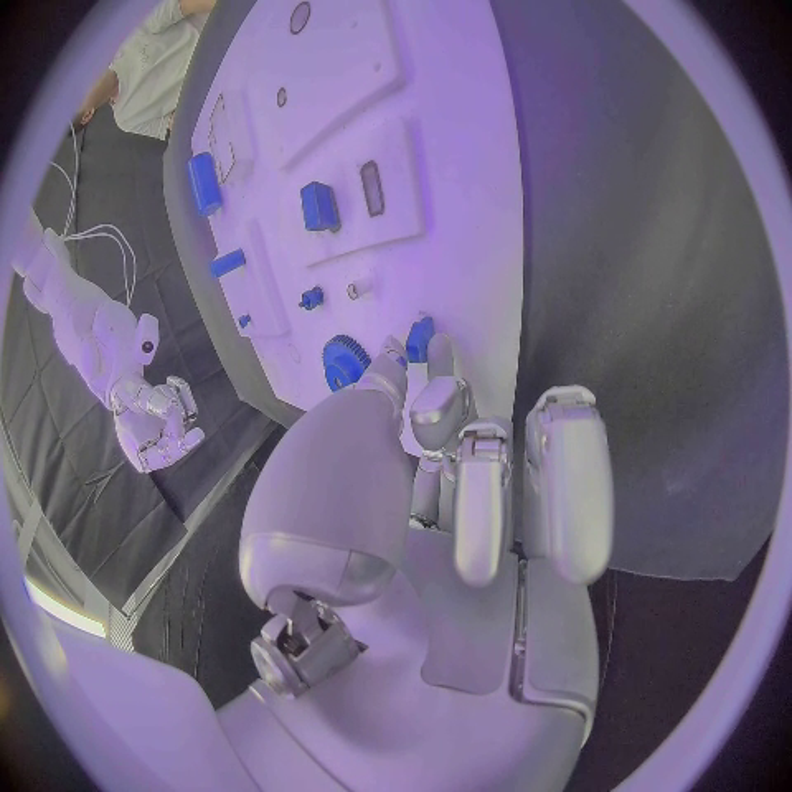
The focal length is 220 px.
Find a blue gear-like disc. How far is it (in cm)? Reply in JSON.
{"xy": [342, 358], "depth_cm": 19.3}
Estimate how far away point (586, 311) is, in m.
0.089
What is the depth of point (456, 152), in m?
0.080
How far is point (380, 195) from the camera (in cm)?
10.3
